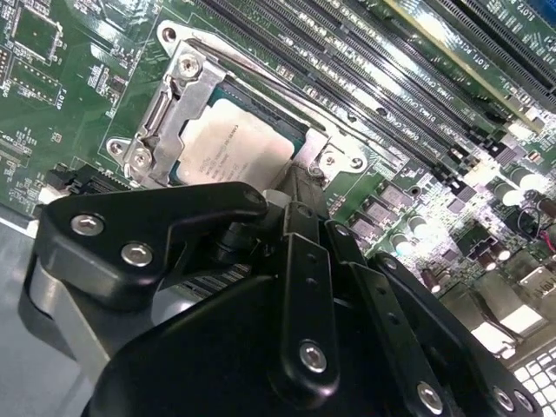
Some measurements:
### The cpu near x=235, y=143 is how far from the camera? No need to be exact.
0.15 m.

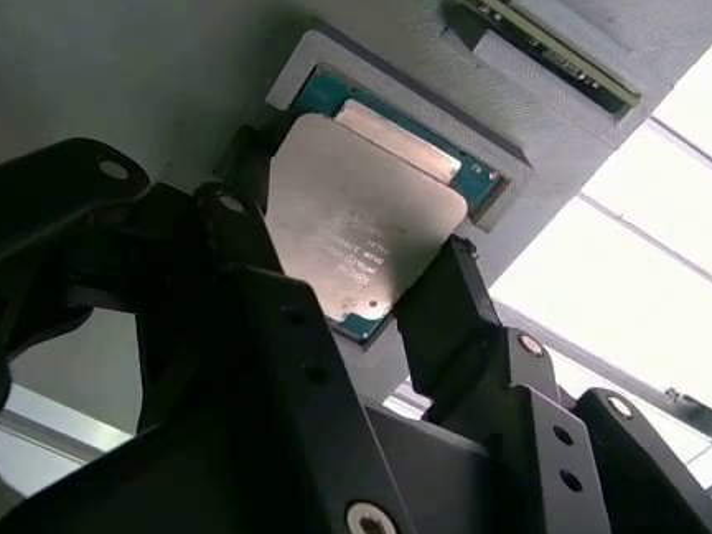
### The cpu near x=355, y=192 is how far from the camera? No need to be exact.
0.14 m.

